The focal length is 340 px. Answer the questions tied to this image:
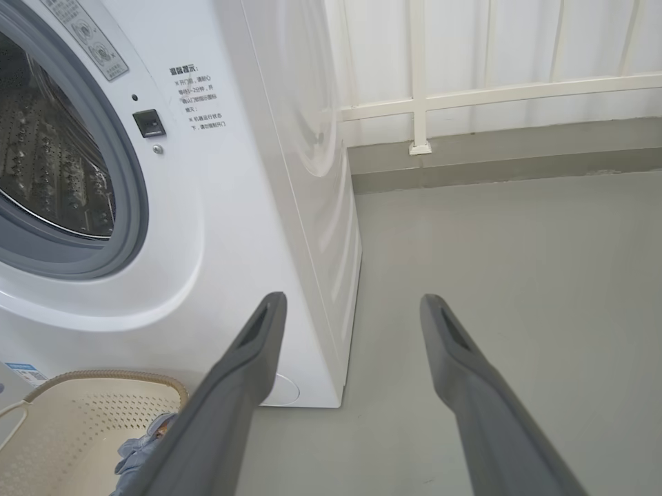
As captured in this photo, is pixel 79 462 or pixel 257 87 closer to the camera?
pixel 257 87

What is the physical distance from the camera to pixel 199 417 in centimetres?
6.4

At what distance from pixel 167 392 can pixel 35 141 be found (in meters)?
0.470

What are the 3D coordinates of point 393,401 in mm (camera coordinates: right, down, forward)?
(94, 231, 507)

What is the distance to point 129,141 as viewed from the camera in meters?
0.302

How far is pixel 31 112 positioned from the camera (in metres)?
0.554

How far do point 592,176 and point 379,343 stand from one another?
784 mm

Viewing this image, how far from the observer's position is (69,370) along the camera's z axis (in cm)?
53.7

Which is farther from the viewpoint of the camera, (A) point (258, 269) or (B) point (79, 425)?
(B) point (79, 425)

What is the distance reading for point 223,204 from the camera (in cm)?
30.4

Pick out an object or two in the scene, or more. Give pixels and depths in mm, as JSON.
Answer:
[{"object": "white railing", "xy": [522, 90], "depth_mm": 910}]

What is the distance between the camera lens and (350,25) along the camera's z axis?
0.937 m

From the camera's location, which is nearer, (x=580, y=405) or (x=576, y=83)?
(x=580, y=405)

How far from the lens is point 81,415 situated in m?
0.530

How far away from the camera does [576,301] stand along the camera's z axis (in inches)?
22.74

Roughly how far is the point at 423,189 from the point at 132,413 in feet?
2.865

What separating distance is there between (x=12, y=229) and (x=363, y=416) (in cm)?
53.9

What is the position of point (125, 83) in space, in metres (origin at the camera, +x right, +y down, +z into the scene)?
(-0.163, -0.131, 0.269)
